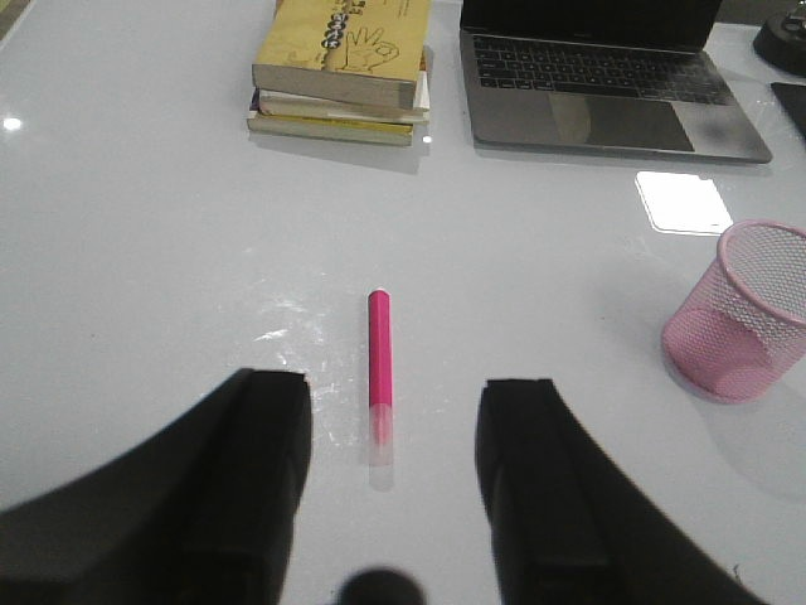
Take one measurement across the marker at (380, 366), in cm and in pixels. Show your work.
Physical span: about 12.2 cm
Edge pixels: (380, 290), (380, 460)
Span in the image = 460 - 290 = 170 px
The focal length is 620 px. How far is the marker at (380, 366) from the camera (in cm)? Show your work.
Distance = focal length * physical span / span in the image = 620 * 12.2 / 170 = 44.5 cm
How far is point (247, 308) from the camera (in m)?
0.447
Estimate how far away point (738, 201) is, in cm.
58.8
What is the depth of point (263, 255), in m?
0.482
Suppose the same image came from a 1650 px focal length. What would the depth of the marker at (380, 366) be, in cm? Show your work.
Distance = focal length * physical span / span in the image = 1650 * 12.2 / 170 = 118.4 cm
